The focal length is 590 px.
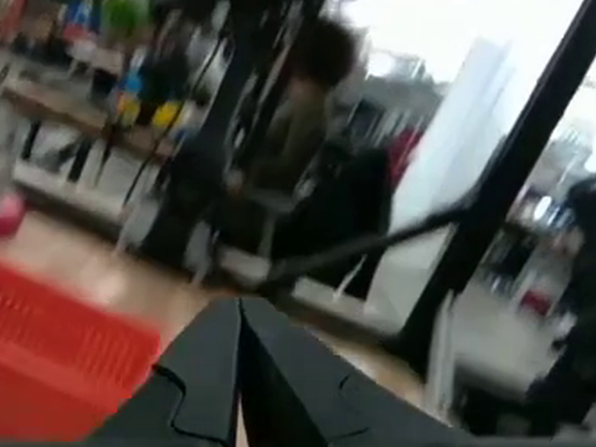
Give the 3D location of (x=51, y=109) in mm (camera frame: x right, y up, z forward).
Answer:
(-745, 347, 1662)

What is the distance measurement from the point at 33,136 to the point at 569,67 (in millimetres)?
1573

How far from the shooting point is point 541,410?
894 millimetres

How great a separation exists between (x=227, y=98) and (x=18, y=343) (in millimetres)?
391

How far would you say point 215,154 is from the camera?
0.730 metres

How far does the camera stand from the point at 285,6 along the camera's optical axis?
20.93 inches

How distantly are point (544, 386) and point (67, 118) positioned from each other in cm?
140.8

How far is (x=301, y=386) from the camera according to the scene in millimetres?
72

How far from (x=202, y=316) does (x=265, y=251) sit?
70.1 centimetres

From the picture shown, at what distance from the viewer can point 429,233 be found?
31.47 inches

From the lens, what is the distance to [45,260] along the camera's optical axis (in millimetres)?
610

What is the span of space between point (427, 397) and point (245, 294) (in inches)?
10.06

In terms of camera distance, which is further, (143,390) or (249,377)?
(249,377)

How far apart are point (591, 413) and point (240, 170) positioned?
0.613 meters

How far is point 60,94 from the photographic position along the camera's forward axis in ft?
6.091

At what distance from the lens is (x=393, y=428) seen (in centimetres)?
6.3

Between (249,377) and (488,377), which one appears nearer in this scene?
(249,377)

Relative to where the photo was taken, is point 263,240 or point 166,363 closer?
point 166,363

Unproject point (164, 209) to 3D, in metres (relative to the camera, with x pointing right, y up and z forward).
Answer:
(-0.177, 0.018, 0.753)

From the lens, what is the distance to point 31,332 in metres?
0.396

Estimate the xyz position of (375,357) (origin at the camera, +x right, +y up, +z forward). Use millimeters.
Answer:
(98, -179, 808)

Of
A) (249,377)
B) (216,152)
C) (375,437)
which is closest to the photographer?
(375,437)

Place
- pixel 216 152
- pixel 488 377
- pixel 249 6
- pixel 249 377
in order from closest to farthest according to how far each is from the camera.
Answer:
pixel 249 377
pixel 249 6
pixel 216 152
pixel 488 377
